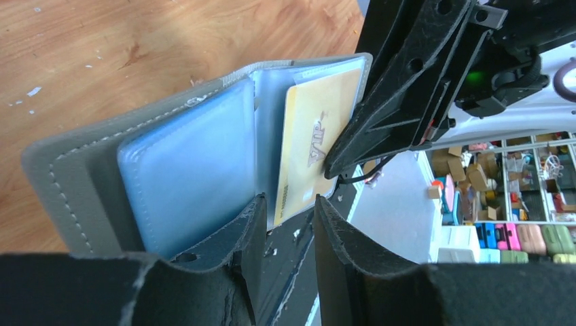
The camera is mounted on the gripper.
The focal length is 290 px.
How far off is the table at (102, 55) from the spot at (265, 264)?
24.1 centimetres
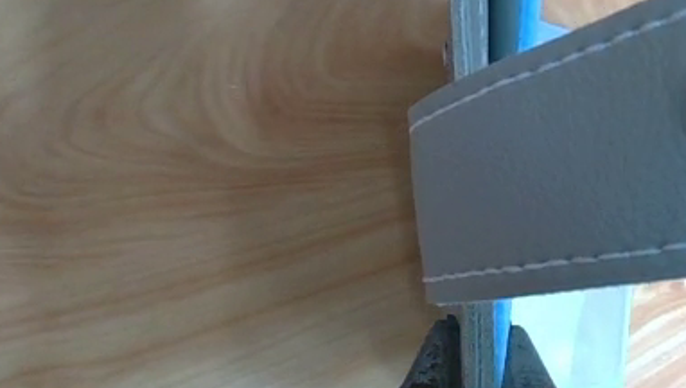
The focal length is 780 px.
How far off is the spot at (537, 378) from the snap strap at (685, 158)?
5.5 centimetres
